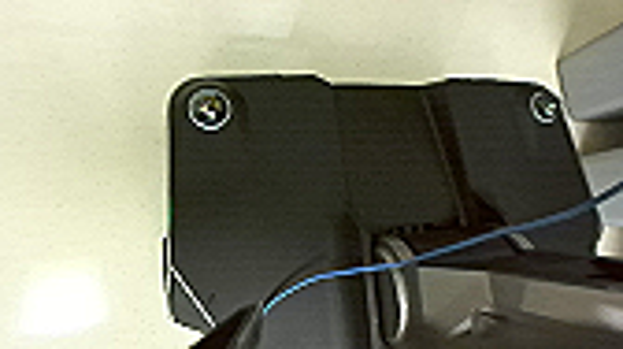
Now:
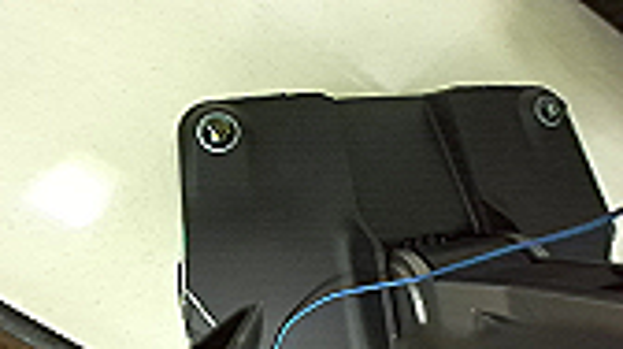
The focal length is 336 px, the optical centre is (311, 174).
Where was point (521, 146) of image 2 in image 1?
[513, 141]
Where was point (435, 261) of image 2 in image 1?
[420, 247]
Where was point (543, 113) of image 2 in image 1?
[538, 109]
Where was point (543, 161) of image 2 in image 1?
[534, 157]
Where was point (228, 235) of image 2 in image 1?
[215, 214]
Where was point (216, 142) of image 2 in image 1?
[209, 120]
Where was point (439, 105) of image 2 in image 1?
[435, 96]
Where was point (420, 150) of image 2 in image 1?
[414, 139]
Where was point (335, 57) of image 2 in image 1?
[335, 42]
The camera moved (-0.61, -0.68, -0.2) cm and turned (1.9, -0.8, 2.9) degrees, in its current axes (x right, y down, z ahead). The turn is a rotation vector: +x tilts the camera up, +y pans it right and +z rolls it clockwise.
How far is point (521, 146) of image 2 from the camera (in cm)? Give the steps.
Same point in image 1: (513, 141)
Lens distortion: small
Corrected for the turn = (513, 141) rotated by (-1.9, 0.8, -2.9) degrees = (517, 142)
Disparity in x = 517 − 521 = -4 px, too small to triangulate
Depth ≈ 53.2 cm
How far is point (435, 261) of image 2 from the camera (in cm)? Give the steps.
Same point in image 1: (420, 247)
Lens distortion: small
Corrected for the turn = (420, 247) rotated by (-1.9, 0.8, -2.9) degrees = (430, 253)
Disparity in y = 253 − 261 = -8 px, too small to triangulate
Depth ≈ 35.4 cm
